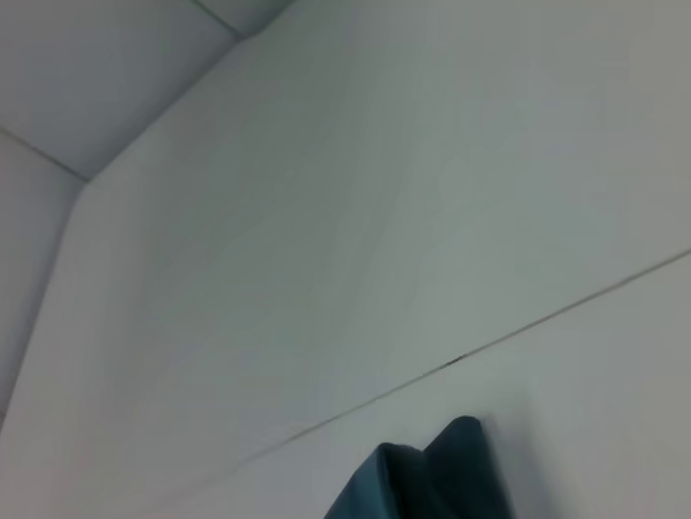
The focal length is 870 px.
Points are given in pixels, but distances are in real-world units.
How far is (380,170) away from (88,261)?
0.579 m

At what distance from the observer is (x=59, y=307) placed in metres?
1.133

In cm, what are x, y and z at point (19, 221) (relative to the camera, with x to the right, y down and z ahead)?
(-47.0, -5.5, 126.5)

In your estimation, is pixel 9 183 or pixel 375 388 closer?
pixel 375 388

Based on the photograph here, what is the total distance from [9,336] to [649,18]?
92.6 centimetres

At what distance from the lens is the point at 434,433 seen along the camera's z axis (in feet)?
1.626

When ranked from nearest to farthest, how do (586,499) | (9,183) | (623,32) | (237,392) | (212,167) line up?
(586,499)
(623,32)
(237,392)
(212,167)
(9,183)

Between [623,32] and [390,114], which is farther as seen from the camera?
[390,114]

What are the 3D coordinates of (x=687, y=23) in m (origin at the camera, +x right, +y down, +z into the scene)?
(0.197, -0.136, 0.510)

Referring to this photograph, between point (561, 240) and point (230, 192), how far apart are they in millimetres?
473

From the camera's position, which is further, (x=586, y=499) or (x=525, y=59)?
(x=525, y=59)

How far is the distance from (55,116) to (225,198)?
0.487 meters

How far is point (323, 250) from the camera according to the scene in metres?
0.697

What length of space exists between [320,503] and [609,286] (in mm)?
222

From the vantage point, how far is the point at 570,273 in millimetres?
480

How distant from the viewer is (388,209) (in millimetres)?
654

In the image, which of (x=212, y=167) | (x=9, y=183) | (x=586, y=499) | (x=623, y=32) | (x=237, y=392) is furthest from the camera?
(x=9, y=183)

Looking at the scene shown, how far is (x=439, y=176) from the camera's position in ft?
2.047

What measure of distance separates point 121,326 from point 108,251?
0.597 ft

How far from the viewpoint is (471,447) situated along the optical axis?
1.515 feet

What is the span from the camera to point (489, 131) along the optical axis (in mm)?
605

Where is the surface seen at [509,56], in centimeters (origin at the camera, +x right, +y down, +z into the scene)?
(11.8, -14.6, 63.2)

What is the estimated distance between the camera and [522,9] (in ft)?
2.135
